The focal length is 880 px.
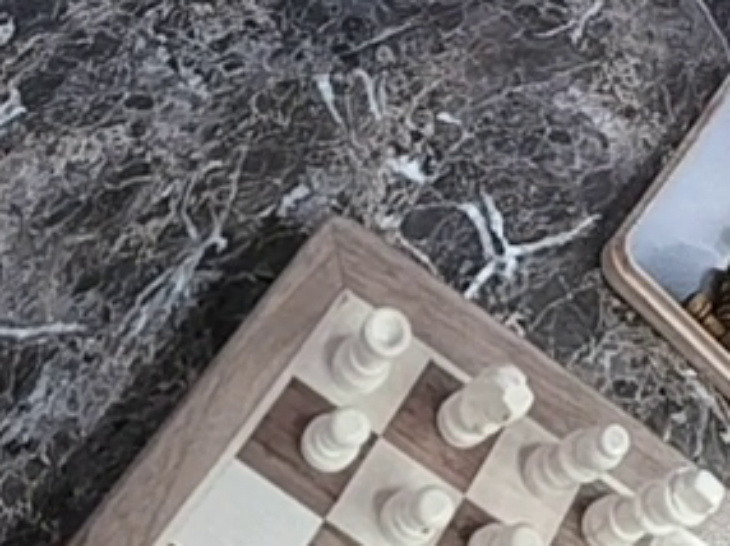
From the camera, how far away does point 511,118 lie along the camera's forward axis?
1.135 ft

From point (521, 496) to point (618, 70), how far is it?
20.7 cm

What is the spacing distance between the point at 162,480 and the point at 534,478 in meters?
0.107

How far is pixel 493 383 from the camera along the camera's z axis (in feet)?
0.747

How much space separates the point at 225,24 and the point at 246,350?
146 mm

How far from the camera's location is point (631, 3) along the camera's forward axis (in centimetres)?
39.7

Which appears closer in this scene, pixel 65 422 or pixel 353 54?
pixel 65 422

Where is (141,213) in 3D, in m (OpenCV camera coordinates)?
(-0.075, -0.020, 0.289)

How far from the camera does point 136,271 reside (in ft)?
0.919

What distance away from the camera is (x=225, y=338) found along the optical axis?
0.278 metres

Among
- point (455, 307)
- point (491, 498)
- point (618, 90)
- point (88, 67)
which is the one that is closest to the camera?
point (491, 498)

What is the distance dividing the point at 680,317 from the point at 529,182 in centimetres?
7.7

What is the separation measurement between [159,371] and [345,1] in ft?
0.576

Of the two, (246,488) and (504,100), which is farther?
(504,100)

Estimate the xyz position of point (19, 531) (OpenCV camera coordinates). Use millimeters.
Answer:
(-100, 77, 237)

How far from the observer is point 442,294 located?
276mm

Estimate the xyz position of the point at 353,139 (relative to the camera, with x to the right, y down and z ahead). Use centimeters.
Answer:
(-0.4, -5.0, 32.3)

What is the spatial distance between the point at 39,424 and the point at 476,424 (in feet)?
0.426

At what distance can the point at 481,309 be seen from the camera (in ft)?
0.908

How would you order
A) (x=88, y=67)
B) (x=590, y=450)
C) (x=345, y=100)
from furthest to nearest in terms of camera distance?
(x=345, y=100)
(x=88, y=67)
(x=590, y=450)

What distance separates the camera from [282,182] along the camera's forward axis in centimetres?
30.8

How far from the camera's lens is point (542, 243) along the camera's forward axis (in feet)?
1.063
